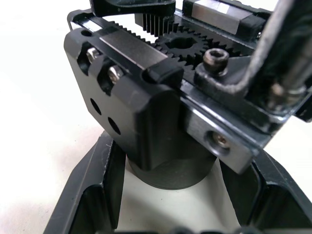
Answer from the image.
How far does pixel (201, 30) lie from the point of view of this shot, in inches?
2.5 in.
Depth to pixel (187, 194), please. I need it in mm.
89 mm.
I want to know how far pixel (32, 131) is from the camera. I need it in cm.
10.9 cm.
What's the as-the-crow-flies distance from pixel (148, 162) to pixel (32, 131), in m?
0.087 m.
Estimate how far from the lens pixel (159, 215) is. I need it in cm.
8.4 cm.
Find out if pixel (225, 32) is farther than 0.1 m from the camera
No.
